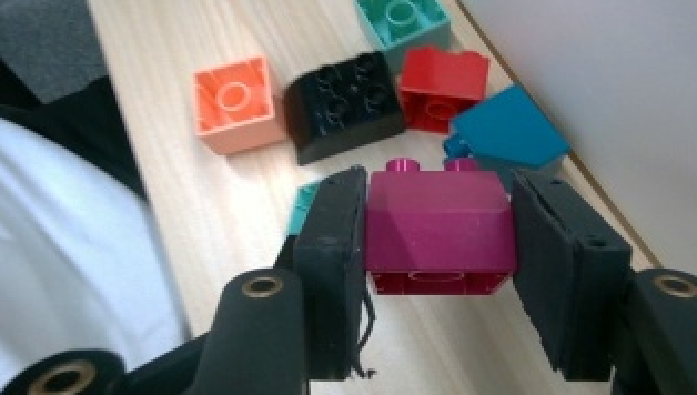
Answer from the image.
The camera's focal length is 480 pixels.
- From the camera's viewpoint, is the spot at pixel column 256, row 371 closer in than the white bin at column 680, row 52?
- Yes.
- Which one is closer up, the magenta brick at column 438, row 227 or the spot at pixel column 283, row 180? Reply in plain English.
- Of the magenta brick at column 438, row 227 and the spot at pixel column 283, row 180, the shallower in depth is the magenta brick at column 438, row 227.
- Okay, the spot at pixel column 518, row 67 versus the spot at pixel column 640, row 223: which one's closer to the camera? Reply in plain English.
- Of the spot at pixel column 518, row 67 and the spot at pixel column 640, row 223, the lower depth value goes to the spot at pixel column 640, row 223.
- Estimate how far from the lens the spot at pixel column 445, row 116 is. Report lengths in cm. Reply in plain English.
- The spot at pixel column 445, row 116 sits 18.6 centimeters from the camera.
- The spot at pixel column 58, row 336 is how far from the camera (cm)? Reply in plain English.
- The camera sees the spot at pixel column 58, row 336 at a depth of 21.6 centimeters.
